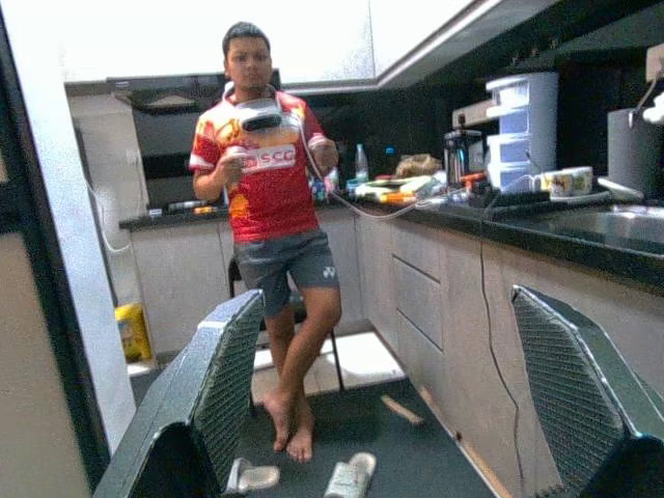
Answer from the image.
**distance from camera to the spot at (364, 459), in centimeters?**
118.9 cm.

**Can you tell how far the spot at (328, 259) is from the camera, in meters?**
1.341 m.

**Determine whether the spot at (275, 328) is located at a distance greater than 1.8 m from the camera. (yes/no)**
No.

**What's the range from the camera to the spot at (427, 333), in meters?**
1.353 m.

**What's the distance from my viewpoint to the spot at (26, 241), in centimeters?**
73.0 cm.

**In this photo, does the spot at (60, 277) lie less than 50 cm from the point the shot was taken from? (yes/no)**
No.

